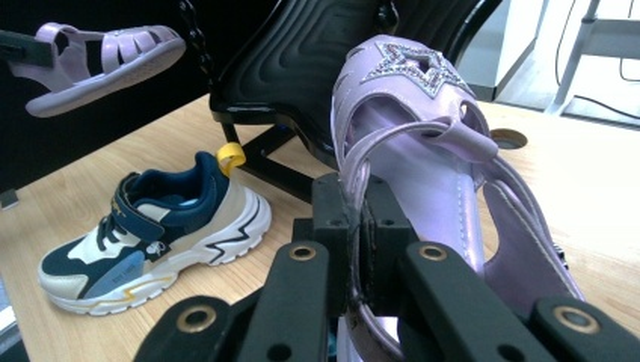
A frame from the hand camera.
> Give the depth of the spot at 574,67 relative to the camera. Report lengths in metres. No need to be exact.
Roughly 1.41 m from the viewpoint.
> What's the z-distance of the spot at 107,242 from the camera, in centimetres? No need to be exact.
Looks like 30 cm.
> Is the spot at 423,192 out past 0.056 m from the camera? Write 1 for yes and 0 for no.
1
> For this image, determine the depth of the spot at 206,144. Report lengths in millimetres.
About 530 mm.
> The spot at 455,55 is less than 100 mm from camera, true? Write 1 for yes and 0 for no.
0
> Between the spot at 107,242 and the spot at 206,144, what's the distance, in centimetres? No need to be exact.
Around 26 cm.
